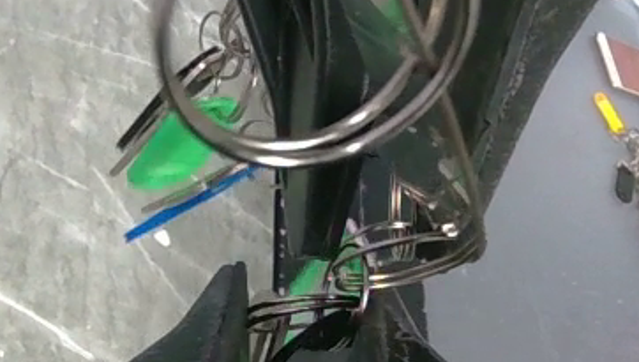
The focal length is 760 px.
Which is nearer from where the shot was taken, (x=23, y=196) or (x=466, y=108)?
(x=466, y=108)

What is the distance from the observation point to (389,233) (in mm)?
130

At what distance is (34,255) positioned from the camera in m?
0.39

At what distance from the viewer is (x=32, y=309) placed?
382 millimetres

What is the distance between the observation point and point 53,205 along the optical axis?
0.41 m

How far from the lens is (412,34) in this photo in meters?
0.10

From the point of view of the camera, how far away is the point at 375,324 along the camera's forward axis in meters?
0.11

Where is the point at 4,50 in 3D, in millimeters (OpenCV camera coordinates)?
(-177, -74, 435)

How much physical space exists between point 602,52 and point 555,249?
30.9cm

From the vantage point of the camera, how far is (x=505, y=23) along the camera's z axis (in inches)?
4.45

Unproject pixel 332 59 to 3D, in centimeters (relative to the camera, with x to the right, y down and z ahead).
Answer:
(0.2, -1.7, 10.9)

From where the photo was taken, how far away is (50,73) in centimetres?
44.5

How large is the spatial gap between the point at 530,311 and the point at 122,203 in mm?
327

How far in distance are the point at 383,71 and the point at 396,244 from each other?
0.107ft

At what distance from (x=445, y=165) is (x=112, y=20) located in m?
0.41

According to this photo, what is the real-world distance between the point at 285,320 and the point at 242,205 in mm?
372

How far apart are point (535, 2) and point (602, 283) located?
0.60 m

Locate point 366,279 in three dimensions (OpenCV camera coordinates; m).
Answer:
(0.008, 0.016, 0.125)

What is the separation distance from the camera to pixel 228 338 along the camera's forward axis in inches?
4.03
